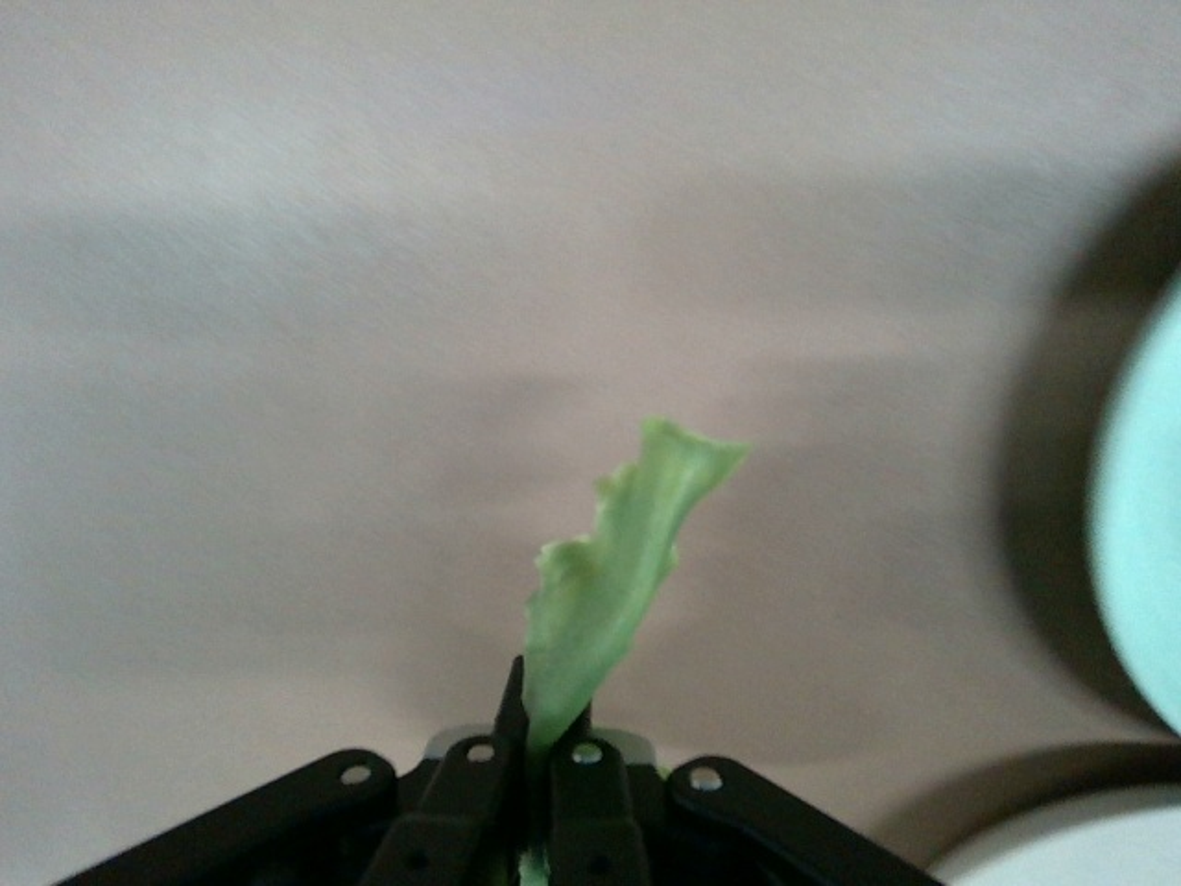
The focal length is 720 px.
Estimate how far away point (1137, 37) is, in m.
0.158
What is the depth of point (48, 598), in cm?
23.4
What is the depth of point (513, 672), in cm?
15.3
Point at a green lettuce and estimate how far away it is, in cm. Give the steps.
Pixel: (600, 580)
Opposite edges: (524, 701), (686, 430)
Span in pixels = sqrt((686 - 524)**2 + (701 - 430)**2) = 316 px
Real span ~ 6.4 cm
Distance from the camera = focal length * real span / span in pixels = 720 * 6.4 / 316 = 14.6 cm
